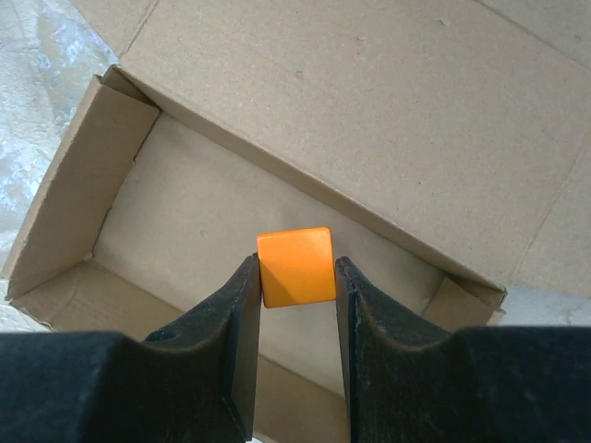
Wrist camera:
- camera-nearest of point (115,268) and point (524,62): point (524,62)
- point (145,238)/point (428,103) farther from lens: point (145,238)
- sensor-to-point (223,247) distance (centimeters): 19
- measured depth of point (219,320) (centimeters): 8
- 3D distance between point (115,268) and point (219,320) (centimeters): 14
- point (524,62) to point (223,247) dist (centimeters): 16
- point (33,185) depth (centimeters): 19
